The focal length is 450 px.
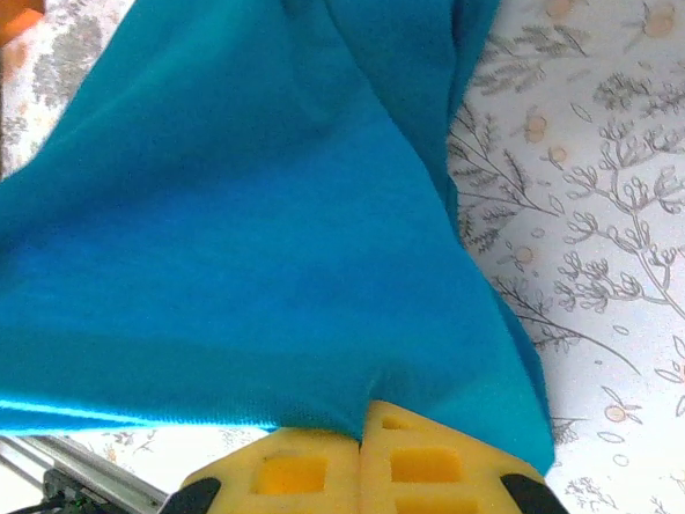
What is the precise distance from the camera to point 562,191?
22.8 centimetres

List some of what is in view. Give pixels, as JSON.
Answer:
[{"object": "t-shirt", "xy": [235, 230]}]

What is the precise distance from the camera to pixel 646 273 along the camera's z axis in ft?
0.686

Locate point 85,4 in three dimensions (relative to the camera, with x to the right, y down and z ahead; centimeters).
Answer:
(-27.2, -26.7, 47.7)

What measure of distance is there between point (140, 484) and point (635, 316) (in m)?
0.453

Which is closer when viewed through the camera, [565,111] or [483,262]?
[565,111]

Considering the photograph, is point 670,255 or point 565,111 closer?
point 670,255

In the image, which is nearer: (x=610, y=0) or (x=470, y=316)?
(x=470, y=316)

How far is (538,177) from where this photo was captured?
0.770 ft

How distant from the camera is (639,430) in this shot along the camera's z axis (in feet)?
0.697

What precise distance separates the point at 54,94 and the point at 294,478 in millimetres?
591

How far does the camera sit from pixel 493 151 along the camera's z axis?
24.7 centimetres

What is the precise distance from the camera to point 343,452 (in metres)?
0.070

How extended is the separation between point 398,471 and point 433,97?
0.713ft

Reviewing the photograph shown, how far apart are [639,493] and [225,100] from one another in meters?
0.258

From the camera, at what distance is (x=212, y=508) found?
5.7 cm

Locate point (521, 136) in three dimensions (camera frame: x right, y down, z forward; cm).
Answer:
(9.6, -6.5, 23.9)

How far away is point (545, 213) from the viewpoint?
0.233 metres
